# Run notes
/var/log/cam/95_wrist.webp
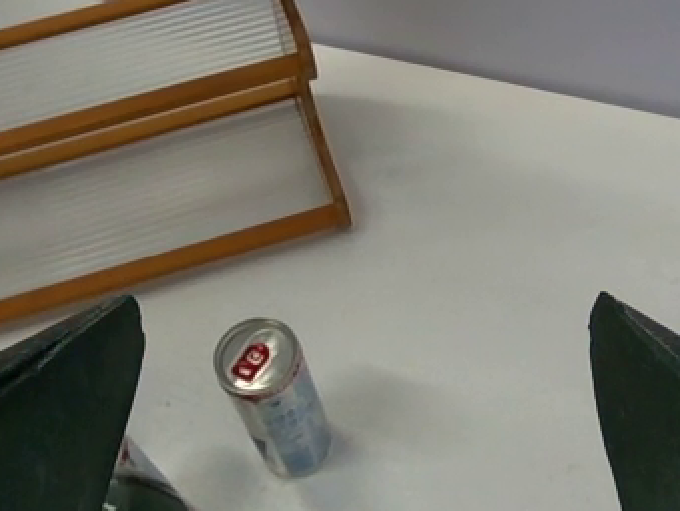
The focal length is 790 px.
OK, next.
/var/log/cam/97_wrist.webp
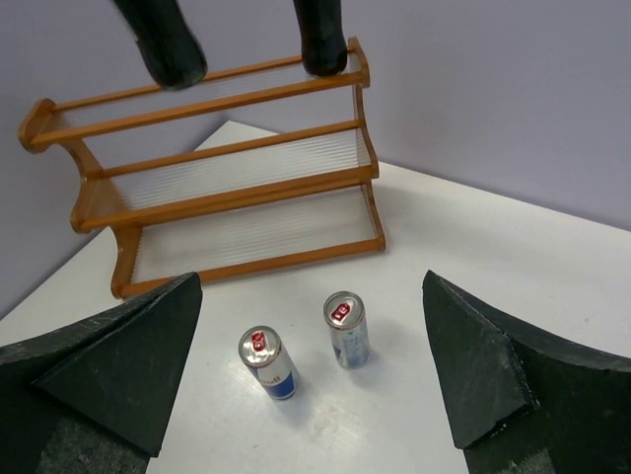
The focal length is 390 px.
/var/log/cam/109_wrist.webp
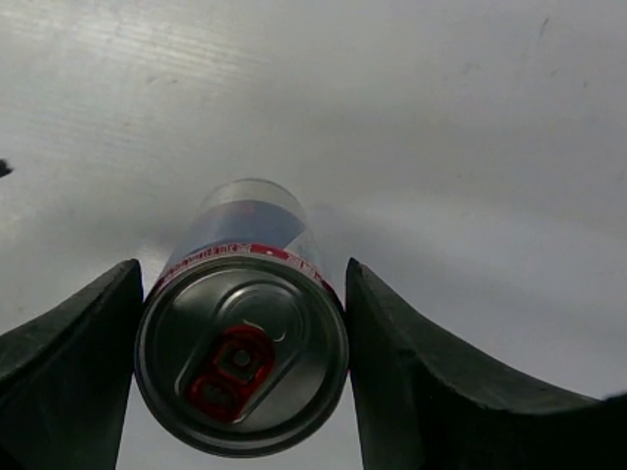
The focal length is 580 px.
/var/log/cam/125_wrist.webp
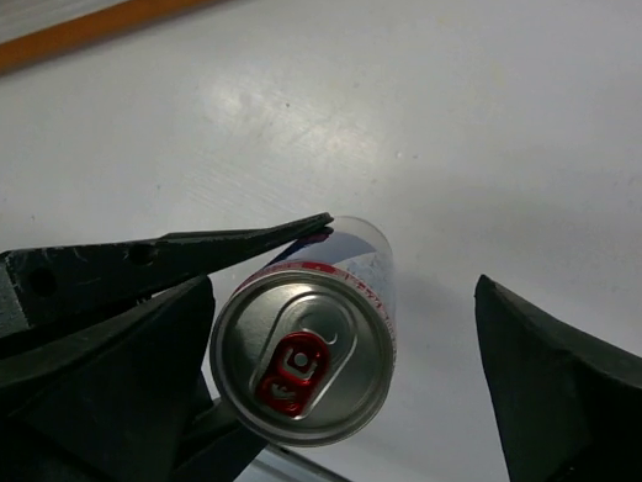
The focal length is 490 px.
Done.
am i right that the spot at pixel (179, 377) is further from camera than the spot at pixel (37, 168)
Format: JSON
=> {"answer": false}
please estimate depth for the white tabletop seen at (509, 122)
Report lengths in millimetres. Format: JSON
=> {"answer_mm": 398}
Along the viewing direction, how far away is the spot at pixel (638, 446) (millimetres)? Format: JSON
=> {"answer_mm": 59}
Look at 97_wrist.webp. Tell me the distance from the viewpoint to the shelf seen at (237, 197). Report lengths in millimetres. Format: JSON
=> {"answer_mm": 606}
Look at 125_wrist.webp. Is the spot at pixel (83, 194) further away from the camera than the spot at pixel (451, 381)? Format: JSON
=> {"answer": true}
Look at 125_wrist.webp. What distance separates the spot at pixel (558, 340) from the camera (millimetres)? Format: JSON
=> {"answer_mm": 92}
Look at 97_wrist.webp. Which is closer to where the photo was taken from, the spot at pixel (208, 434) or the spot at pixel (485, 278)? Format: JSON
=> {"answer": "spot at pixel (208, 434)"}
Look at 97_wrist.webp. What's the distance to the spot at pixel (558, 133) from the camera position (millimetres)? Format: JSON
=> {"answer_mm": 612}
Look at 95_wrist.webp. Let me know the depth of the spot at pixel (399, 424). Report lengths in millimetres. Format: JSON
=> {"answer_mm": 576}
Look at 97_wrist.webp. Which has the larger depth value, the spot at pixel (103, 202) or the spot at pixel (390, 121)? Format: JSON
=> {"answer": "spot at pixel (390, 121)"}
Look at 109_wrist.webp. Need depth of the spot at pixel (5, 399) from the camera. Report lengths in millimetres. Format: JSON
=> {"answer_mm": 70}
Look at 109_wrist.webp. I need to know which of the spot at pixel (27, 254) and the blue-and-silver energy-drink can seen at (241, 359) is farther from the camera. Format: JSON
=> {"answer": "spot at pixel (27, 254)"}
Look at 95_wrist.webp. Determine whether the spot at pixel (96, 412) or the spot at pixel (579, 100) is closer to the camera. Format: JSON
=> {"answer": "spot at pixel (96, 412)"}
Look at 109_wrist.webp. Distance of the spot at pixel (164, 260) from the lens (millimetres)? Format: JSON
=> {"answer_mm": 375}
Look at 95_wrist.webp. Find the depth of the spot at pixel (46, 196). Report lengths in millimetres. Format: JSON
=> {"answer_mm": 755}
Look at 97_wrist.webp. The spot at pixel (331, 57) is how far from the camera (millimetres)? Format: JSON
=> {"answer_mm": 522}
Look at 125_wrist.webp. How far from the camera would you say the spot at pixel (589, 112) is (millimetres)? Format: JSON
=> {"answer_mm": 385}
